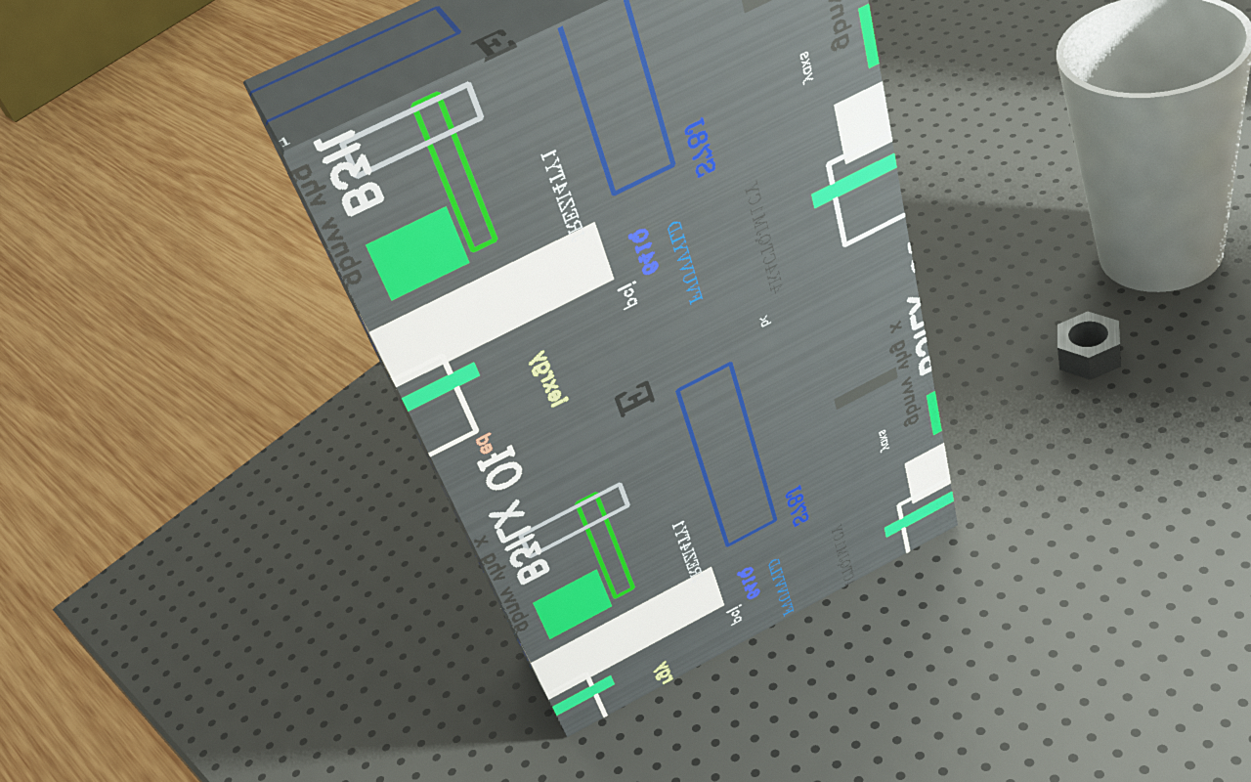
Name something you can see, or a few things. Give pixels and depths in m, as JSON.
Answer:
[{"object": "cup", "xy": [1160, 138], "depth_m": 0.628}, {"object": "box", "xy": [632, 308], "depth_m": 0.497}]

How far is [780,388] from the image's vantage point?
543 mm

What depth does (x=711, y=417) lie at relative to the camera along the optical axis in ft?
1.764

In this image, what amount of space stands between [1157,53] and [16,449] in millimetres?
1982

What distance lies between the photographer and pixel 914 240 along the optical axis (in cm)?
76.5

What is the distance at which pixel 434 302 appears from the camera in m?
0.465

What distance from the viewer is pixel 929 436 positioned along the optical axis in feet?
1.935

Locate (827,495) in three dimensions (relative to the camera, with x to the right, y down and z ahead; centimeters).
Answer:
(7.6, 3.9, 58.4)

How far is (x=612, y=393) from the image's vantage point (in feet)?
1.683

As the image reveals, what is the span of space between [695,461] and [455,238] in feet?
0.449

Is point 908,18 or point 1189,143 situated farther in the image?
point 908,18

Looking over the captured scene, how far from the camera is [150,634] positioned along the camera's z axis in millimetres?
702

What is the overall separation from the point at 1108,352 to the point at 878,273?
0.578 feet

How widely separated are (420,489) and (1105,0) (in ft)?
1.568

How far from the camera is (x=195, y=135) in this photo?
9.362ft

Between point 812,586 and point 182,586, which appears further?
point 182,586

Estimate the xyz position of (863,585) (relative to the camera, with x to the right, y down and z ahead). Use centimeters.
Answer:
(9.5, 7.7, 61.8)

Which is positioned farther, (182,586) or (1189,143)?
(182,586)
